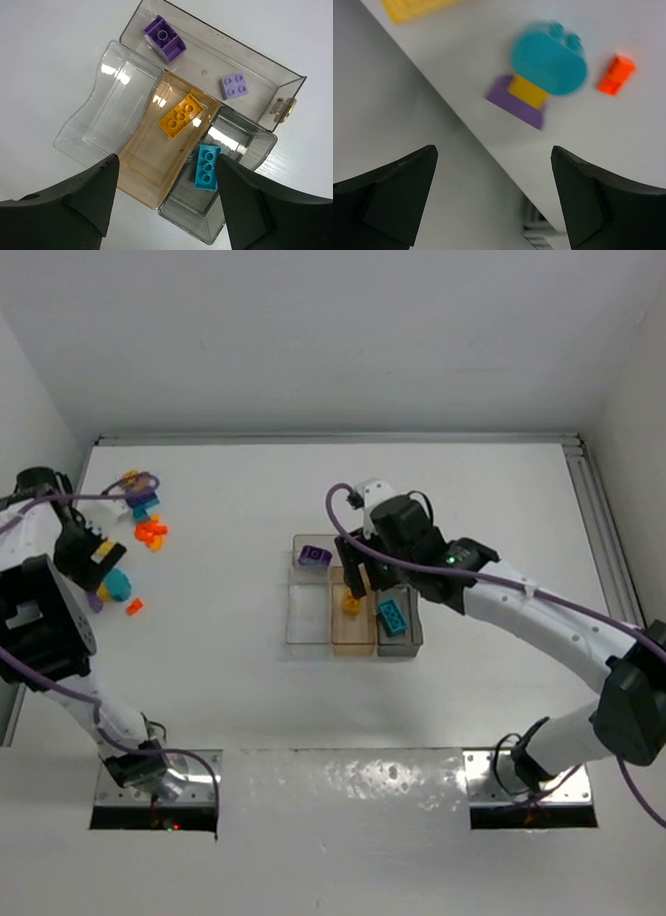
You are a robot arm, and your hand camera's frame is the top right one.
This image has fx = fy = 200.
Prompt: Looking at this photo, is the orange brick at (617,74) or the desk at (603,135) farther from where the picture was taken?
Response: desk

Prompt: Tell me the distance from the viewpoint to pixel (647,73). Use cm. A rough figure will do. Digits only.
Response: 17

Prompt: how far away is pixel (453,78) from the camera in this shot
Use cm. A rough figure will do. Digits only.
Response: 23

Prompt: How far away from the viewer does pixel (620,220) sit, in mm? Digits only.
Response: 63

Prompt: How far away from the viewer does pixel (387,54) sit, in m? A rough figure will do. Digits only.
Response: 0.27

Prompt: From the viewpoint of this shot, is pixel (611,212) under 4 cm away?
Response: nope

